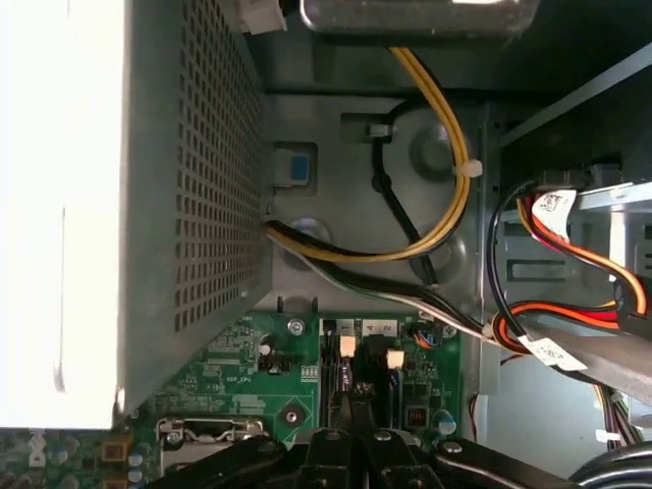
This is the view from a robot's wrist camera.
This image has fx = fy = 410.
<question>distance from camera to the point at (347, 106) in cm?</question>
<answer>20.2 cm</answer>
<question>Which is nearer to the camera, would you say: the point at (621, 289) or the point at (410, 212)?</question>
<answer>the point at (621, 289)</answer>
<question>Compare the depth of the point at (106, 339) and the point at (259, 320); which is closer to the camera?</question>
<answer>the point at (106, 339)</answer>
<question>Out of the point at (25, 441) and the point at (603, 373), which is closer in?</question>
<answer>the point at (603, 373)</answer>
